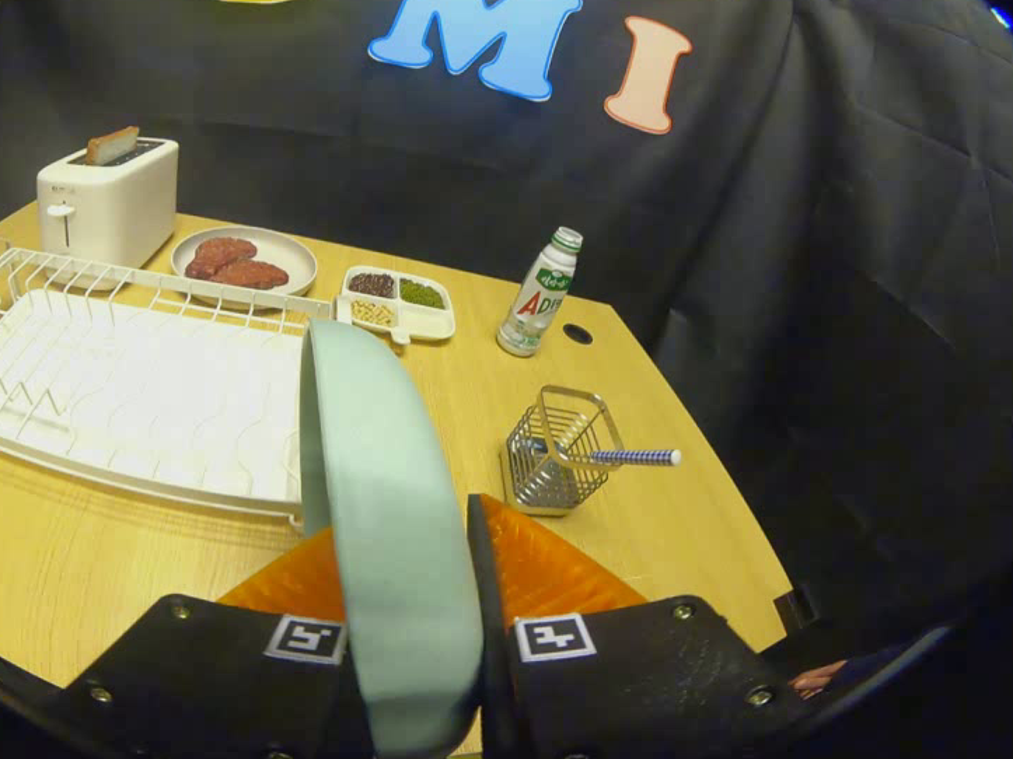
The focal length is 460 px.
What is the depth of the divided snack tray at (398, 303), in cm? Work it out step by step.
Real size: about 15.8 cm
Edge pixels: (339, 295), (453, 318)
Size in the image = sqrt((453 - 339)^2 + (318 - 295)^2) = 116 px
Depth = focal length * real size / size in the image = 460 * 15.8 / 116 = 62.7 cm
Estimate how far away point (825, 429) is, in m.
0.625
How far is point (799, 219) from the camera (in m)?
0.724
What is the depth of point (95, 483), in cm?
26.7
